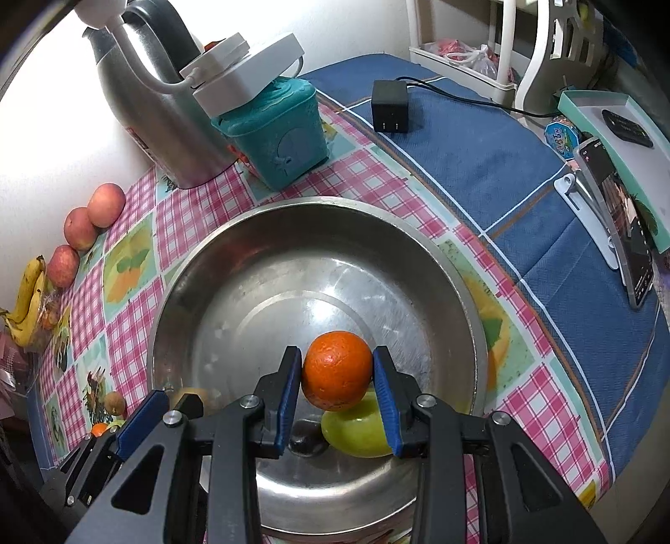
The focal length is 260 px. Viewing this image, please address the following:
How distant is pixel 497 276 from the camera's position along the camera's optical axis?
0.16m

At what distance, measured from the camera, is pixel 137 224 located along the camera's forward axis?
0.890 feet

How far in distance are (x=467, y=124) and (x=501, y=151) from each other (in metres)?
0.05

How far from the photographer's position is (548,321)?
143 millimetres

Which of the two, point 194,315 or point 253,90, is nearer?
point 253,90

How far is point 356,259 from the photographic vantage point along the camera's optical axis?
0.603 feet

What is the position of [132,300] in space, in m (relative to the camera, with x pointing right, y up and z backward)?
(-0.228, -0.015, -0.226)

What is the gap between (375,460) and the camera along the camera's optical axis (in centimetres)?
13.8

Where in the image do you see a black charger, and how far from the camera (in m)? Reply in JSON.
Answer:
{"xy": [390, 107], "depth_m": 0.202}

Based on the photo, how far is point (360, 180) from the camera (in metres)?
0.22

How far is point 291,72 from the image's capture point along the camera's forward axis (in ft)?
1.06

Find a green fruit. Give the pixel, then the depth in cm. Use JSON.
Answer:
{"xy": [360, 431], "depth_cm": 11.6}

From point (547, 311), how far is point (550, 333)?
17 mm

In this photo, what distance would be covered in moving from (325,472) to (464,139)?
32.7 centimetres

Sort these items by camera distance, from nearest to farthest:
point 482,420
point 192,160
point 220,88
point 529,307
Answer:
point 482,420
point 220,88
point 529,307
point 192,160

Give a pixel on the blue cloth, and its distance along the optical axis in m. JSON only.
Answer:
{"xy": [482, 159], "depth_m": 0.202}

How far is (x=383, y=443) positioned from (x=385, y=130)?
274 millimetres

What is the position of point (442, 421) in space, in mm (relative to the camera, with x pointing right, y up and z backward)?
(32, -40, -64)

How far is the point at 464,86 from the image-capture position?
254mm

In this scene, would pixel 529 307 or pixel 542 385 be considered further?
pixel 529 307
